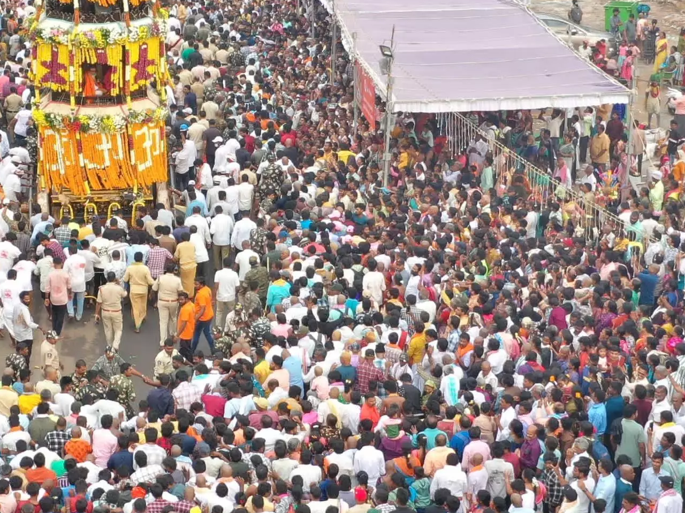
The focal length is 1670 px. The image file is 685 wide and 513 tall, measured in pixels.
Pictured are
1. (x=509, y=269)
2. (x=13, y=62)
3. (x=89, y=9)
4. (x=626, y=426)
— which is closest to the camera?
(x=626, y=426)

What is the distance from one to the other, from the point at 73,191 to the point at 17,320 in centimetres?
331

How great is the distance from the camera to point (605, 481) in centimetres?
1207

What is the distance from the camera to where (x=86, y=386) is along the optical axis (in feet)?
46.8

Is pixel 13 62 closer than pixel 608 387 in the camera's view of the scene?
No

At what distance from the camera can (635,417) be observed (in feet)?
42.5

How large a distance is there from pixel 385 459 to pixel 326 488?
56 cm

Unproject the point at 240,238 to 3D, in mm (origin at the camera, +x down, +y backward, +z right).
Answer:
(-198, -17895, -1096)

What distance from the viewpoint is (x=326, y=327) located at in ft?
48.2

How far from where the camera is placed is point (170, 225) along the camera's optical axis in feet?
59.6

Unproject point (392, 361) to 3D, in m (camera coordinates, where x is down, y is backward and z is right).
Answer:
(0.87, -14.06, 0.40)

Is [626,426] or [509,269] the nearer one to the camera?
[626,426]

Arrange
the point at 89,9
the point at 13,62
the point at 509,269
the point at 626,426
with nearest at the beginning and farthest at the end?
the point at 626,426 < the point at 509,269 < the point at 89,9 < the point at 13,62

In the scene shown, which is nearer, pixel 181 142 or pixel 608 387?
pixel 608 387

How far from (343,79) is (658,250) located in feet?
28.8

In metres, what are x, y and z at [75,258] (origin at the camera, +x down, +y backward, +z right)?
(0.02, -16.88, -2.72)

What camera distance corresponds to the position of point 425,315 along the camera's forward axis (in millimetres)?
14687

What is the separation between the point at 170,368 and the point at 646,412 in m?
4.15

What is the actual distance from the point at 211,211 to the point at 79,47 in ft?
7.98

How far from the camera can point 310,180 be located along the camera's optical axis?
19.2 m

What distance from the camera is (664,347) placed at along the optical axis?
14.5 metres

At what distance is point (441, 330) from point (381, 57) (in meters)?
6.83

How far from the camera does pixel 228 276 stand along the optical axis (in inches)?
662
